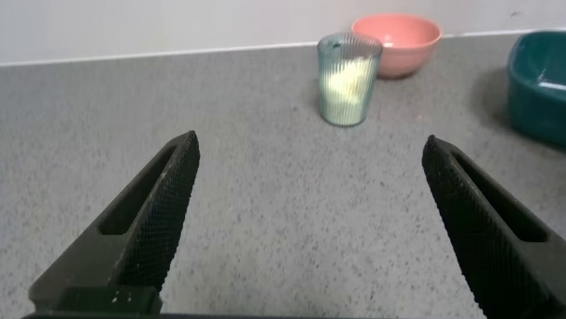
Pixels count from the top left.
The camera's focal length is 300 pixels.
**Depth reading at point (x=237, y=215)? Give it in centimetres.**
34.0 centimeters

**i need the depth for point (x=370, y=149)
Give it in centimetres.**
40.7 centimeters

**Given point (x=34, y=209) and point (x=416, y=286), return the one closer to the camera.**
Point (x=416, y=286)

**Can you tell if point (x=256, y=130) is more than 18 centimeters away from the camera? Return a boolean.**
True

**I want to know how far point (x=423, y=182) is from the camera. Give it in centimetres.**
36.0 centimeters

